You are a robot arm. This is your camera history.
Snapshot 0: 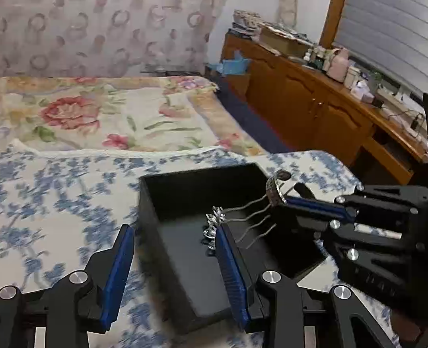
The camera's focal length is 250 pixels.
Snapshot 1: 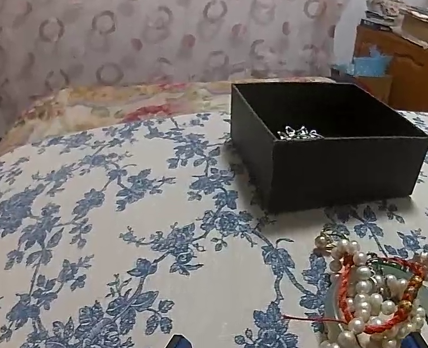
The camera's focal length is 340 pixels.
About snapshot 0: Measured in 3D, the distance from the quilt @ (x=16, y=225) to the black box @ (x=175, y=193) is 6.6 inches.
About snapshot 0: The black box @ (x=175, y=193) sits 9.1 inches from the camera.
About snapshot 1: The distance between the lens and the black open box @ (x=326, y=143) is 8.3 inches.
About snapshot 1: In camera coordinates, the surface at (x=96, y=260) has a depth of 8.2 inches.
